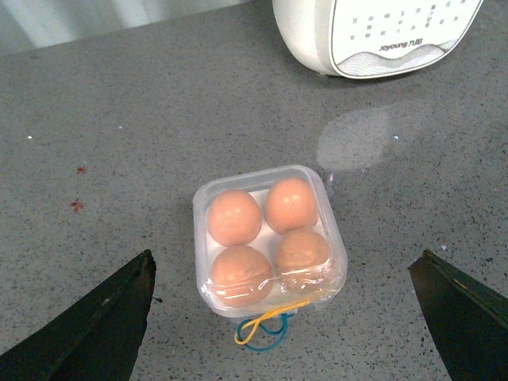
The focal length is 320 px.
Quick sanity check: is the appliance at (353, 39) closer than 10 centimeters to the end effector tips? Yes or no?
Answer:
No.
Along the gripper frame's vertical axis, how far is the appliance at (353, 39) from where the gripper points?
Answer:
Up 4.8 centimeters.
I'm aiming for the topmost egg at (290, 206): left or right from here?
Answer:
Right.
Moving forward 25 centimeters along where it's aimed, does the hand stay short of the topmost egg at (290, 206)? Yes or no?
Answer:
No.
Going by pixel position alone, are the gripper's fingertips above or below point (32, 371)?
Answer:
Above.
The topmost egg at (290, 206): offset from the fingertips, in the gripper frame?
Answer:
Right 1.7 centimeters / down 4.9 centimeters / forward 11.1 centimeters.
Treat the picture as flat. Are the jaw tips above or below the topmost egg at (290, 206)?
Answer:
Below.
